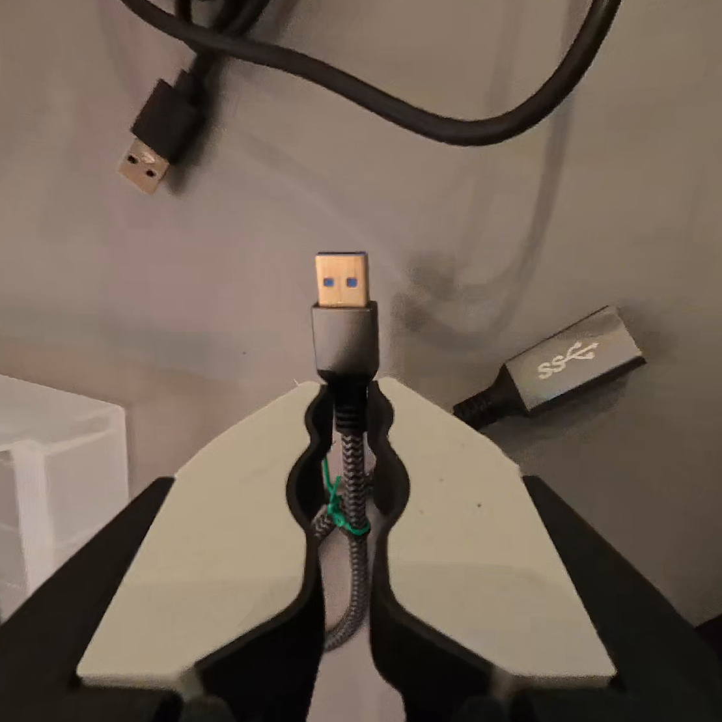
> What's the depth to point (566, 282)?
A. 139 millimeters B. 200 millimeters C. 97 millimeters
A.
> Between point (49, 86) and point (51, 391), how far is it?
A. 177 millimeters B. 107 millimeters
B.
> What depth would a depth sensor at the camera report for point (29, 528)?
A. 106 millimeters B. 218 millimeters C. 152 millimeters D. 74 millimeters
C.
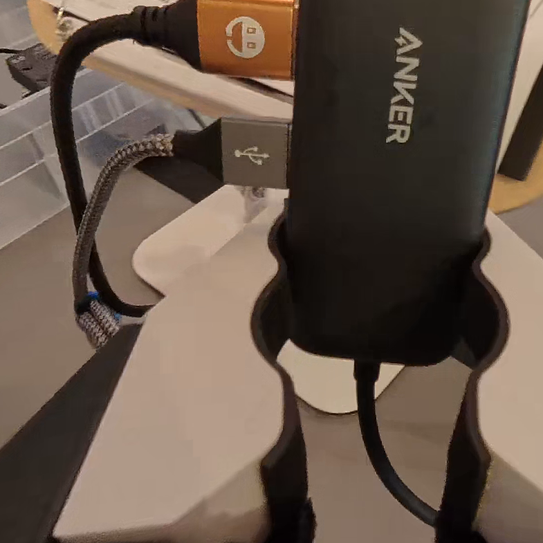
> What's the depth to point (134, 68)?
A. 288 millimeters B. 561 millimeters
A.
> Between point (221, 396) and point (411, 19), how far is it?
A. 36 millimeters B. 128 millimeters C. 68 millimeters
C.
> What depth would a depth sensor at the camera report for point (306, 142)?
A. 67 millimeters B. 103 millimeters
B.
